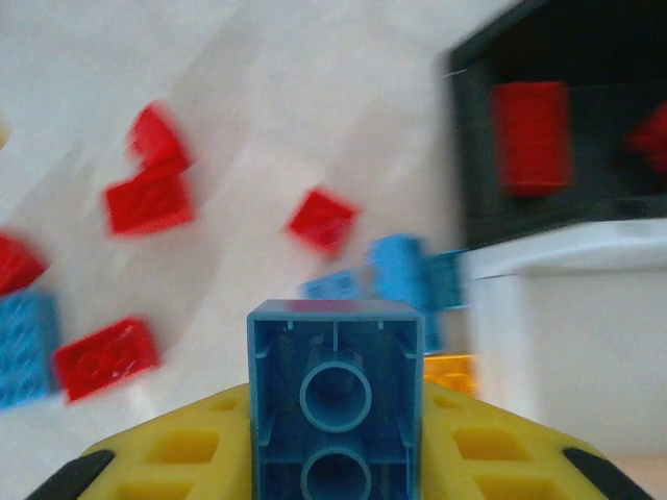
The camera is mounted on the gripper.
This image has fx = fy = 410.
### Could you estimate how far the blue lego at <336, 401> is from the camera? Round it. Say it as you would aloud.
eight centimetres

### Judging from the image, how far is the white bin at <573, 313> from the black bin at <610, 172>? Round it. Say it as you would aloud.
nine centimetres

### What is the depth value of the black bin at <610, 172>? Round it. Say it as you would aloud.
twenty-five centimetres

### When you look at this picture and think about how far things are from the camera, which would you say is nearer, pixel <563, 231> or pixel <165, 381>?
pixel <563, 231>

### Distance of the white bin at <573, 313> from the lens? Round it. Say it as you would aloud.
twenty-three centimetres

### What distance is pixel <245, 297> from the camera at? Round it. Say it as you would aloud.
twenty-five centimetres

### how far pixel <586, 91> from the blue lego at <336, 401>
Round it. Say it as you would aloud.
twenty-eight centimetres

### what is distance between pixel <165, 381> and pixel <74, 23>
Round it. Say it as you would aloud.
twenty-seven centimetres

